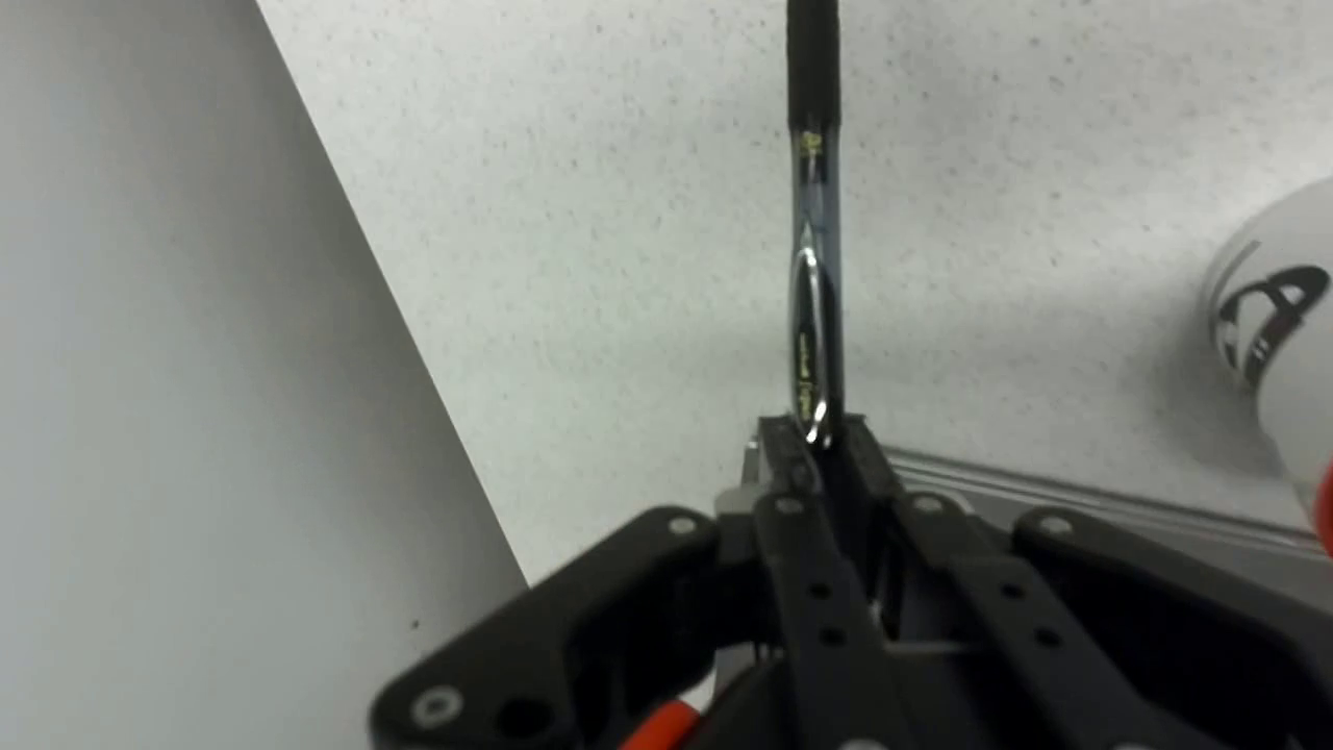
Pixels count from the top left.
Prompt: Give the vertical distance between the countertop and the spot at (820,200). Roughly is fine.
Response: 5 inches

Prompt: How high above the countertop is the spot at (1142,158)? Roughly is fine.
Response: 0 inches

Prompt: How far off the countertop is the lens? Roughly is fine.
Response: 11 inches

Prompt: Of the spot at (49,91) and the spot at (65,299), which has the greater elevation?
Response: the spot at (65,299)

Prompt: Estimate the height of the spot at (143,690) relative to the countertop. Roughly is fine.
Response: 6 inches

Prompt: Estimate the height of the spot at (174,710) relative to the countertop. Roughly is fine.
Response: 6 inches

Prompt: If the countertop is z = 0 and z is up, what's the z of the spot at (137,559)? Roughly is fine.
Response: 5 inches

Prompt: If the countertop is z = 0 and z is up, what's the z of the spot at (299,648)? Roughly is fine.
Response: 3 inches

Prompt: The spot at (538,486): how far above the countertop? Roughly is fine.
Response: 0 inches

